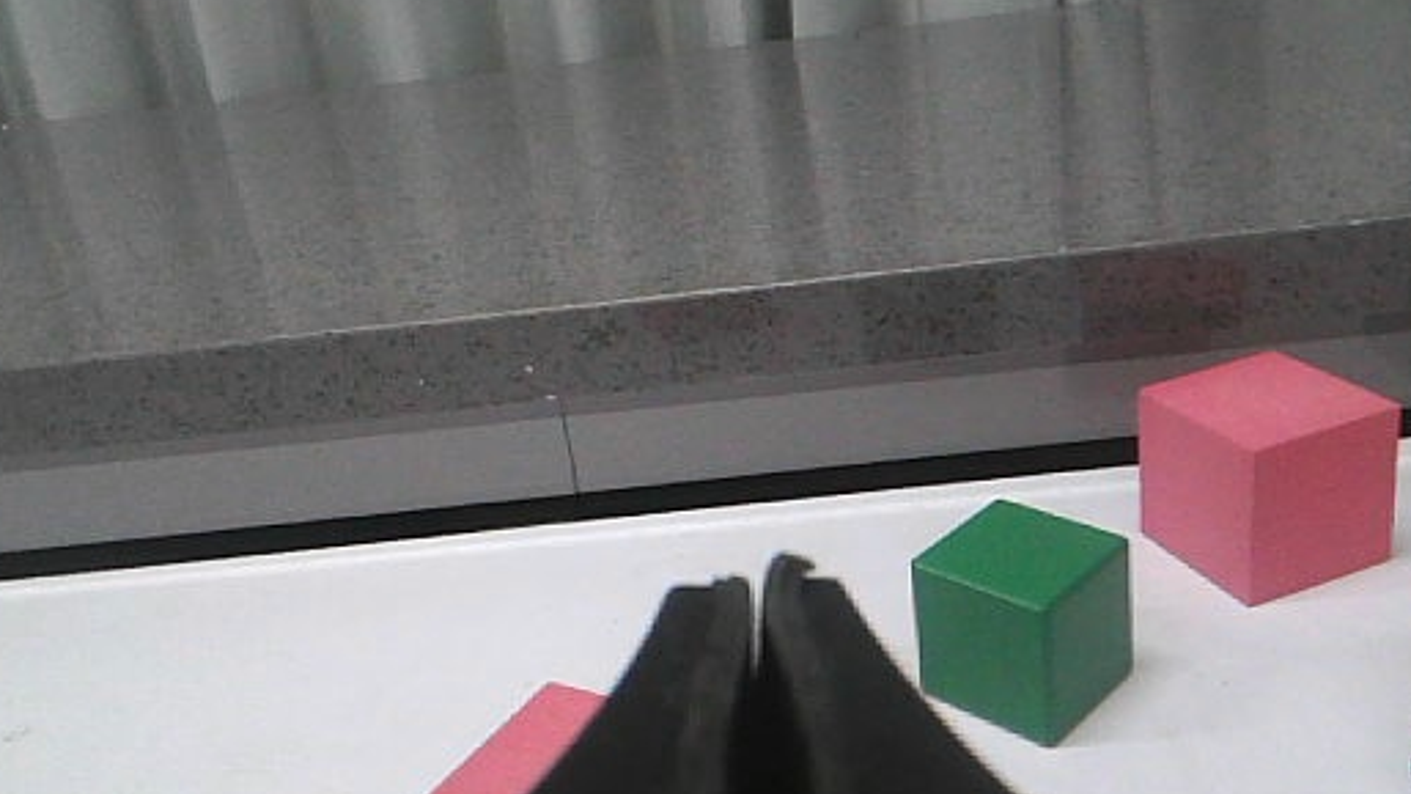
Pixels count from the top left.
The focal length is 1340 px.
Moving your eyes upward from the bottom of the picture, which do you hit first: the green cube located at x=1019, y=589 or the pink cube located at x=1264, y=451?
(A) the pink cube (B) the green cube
(B) the green cube
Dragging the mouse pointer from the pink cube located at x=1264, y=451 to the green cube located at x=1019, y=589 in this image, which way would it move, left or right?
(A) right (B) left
(B) left
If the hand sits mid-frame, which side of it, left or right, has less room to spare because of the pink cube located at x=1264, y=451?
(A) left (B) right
(B) right
